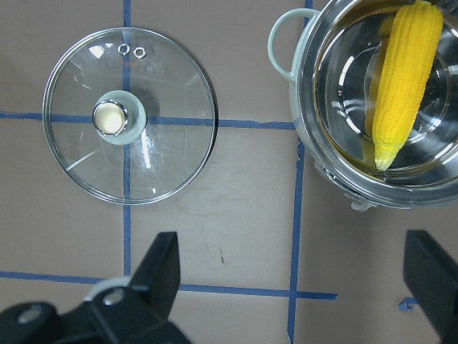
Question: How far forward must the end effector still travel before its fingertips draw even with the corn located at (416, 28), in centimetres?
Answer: approximately 27.2 centimeters

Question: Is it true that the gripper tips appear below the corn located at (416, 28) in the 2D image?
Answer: yes

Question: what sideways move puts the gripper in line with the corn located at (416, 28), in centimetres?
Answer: right: 14.5 centimeters

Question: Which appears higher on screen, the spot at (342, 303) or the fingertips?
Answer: the fingertips

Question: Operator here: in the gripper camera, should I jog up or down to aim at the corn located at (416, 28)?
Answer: up

